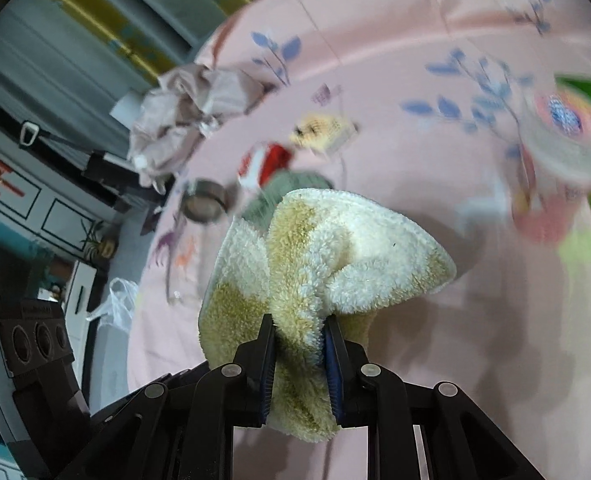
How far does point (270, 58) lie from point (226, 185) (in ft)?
1.043

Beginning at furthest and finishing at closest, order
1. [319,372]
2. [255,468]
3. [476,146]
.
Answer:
[476,146] → [255,468] → [319,372]

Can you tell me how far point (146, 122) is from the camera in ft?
1.533

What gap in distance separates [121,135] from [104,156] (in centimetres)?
24.2

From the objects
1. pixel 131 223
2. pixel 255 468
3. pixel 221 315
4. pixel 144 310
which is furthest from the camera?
pixel 131 223

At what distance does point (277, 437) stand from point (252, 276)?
0.142m

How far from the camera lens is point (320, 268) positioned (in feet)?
0.371

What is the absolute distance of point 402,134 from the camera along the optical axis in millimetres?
243

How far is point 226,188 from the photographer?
37.1 cm

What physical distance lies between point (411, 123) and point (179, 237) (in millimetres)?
364

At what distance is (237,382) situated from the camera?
0.228ft

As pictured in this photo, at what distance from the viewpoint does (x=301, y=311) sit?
0.109m

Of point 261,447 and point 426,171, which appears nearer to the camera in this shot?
point 261,447

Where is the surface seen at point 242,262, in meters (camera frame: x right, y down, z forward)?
(-0.031, 0.013, 0.147)

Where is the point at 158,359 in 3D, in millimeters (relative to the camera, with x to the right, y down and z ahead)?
(-185, 157, 282)

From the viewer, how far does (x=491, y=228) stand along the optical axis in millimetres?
156

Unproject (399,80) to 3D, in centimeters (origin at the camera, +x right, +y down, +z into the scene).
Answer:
(14.5, -22.8, 29.1)

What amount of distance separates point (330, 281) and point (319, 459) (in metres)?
0.147

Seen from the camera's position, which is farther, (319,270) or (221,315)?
(221,315)

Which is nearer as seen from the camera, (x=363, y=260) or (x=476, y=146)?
(x=363, y=260)

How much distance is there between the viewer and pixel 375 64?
343mm

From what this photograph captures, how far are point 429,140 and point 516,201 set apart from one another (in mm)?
110

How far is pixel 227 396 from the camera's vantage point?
0.210 ft
